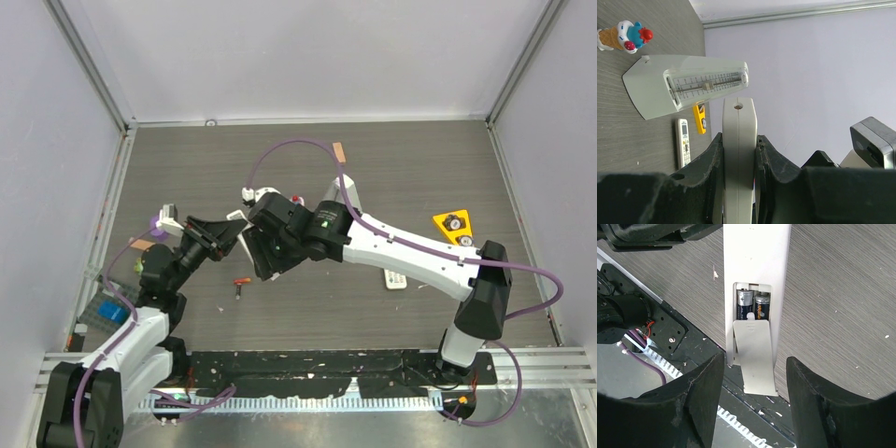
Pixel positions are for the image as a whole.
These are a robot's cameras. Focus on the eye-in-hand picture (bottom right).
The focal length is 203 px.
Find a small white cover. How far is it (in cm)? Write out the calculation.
Pixel: (755, 357)
Opposite edges: (738, 360), (771, 356)
Size in pixels = sqrt((771 - 738)^2 + (360 - 356)^2) = 33 px
Actual size: about 2.4 cm
Distance = focal length * actual size / size in pixels = 203 * 2.4 / 33 = 14.8 cm
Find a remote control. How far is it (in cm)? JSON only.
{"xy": [757, 256], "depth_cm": 11.1}
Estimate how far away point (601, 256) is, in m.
0.375
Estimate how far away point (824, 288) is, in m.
0.292
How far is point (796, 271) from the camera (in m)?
0.296
